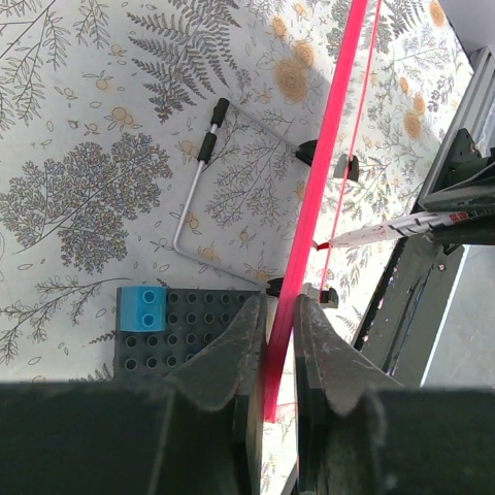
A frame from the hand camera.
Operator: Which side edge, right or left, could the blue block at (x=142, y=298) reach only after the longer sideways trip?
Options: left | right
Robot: right
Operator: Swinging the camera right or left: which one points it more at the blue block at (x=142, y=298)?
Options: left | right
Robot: left
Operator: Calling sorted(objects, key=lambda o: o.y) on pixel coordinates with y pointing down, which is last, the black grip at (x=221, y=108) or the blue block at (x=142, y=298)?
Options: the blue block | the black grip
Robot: the blue block
